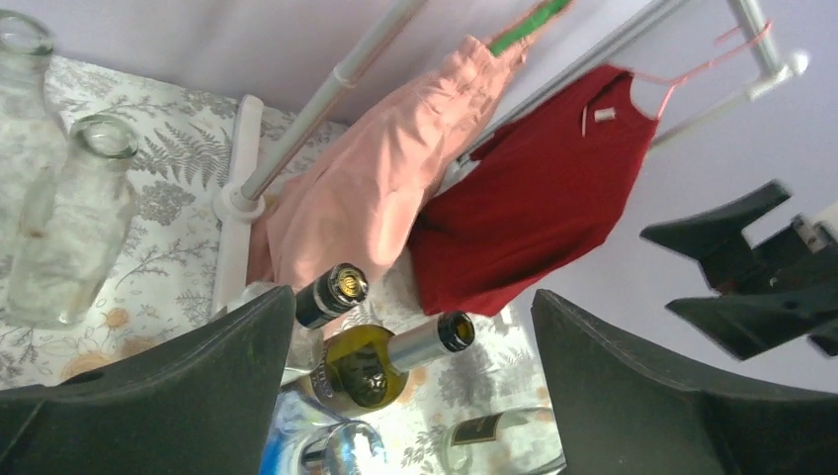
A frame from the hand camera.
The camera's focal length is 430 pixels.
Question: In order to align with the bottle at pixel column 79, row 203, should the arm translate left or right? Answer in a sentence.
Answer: To reach the bottle at pixel column 79, row 203, the hand has to go left.

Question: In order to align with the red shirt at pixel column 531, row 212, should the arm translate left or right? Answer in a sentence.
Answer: To reach the red shirt, the hand has to go right.

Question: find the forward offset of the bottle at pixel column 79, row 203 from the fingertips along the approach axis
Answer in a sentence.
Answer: Looking down the gripper's axis, the fingertips are behind the bottle at pixel column 79, row 203 by 3.8 in.

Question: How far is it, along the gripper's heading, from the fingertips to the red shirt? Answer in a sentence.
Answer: The gripper's remaining advance to be level with the red shirt is 12.3 in.

